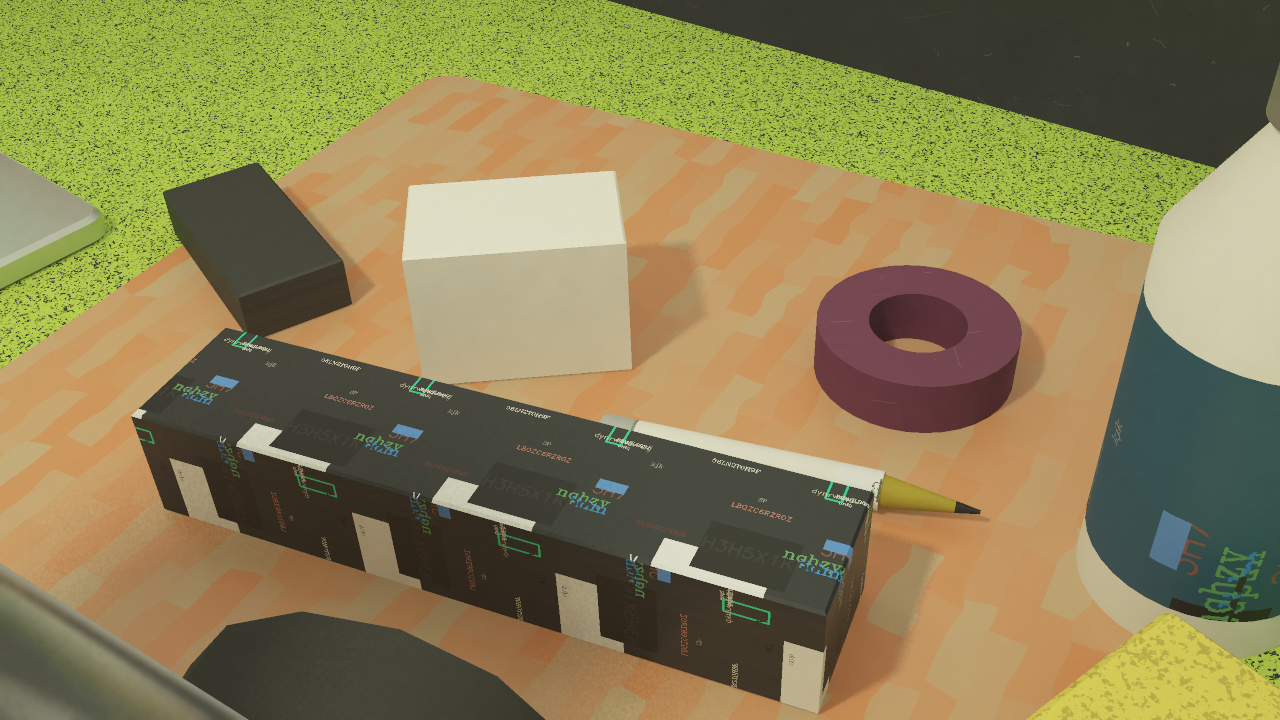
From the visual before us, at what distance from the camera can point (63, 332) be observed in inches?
18.47

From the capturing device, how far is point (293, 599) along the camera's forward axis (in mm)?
367

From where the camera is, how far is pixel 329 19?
0.675 metres

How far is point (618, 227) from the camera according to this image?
416 millimetres

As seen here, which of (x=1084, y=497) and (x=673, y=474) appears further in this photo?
(x=1084, y=497)

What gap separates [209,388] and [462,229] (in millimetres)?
93

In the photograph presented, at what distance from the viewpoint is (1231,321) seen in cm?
28.3

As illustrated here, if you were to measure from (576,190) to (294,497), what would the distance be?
0.140m

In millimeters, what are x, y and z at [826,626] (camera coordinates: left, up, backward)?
(-44, -63, -311)

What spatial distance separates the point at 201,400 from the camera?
14.79 inches

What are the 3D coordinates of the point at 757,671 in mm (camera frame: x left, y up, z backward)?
(-30, -79, -330)

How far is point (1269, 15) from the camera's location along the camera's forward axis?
0.557 meters

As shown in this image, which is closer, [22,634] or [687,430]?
[22,634]

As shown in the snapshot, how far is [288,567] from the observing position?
0.377 m

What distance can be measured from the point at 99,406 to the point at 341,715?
24.9cm

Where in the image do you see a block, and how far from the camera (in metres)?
(257, 250), 0.469 metres

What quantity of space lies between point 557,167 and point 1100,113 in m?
0.269

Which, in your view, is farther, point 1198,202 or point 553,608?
point 553,608
